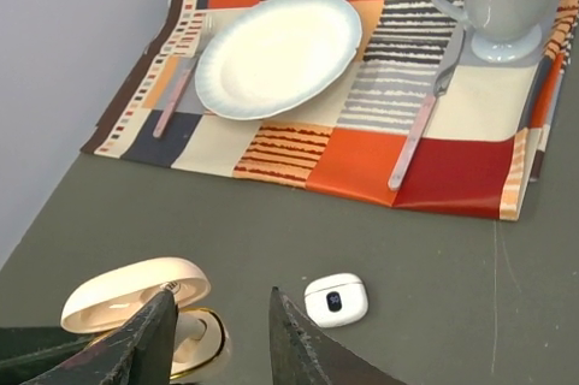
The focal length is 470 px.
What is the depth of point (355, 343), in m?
0.403
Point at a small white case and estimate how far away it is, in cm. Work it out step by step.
Pixel: (336, 298)
Edges: (305, 308), (365, 293)
Size in the image = √((365 - 305)² + (308 - 293)²) = 62 px
Physical size ≈ 5.3 cm
Depth = focal length × physical size / size in the image = 470 × 5.3 / 62 = 40.2 cm
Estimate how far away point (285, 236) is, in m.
0.485
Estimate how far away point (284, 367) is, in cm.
10.7
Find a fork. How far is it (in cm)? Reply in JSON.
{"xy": [207, 19], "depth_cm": 70.9}
